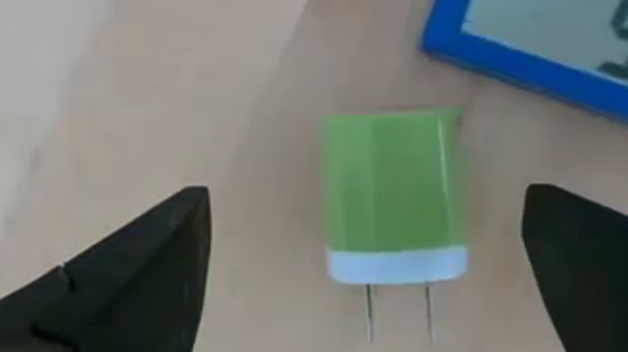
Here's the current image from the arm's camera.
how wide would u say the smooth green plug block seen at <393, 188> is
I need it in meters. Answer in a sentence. Measured across, the smooth green plug block seen at <393, 188> comes to 0.029 meters.
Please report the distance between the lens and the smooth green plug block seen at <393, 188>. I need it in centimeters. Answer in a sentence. Seen from the camera, the smooth green plug block seen at <393, 188> lies at a depth of 12.8 centimeters.
